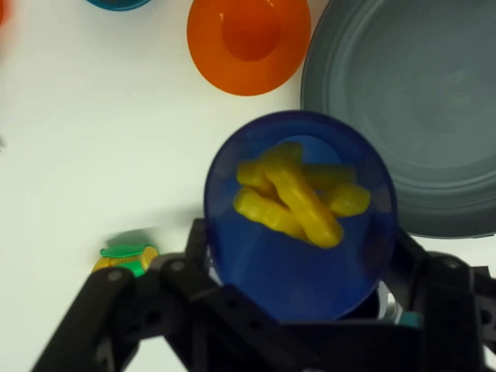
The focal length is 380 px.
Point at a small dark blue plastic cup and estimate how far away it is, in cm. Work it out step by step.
Location: (308, 282)
Edges: (206, 219), (395, 213)
Size in the image = √((395 − 206)² + (219 − 213)²) = 189 px
True size ≈ 7.2 cm
Depth = focal length × true size / size in the image = 380 × 7.2 / 189 = 14.5 cm
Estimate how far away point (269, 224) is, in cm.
15.1
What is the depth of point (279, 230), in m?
0.152
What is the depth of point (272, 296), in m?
0.154
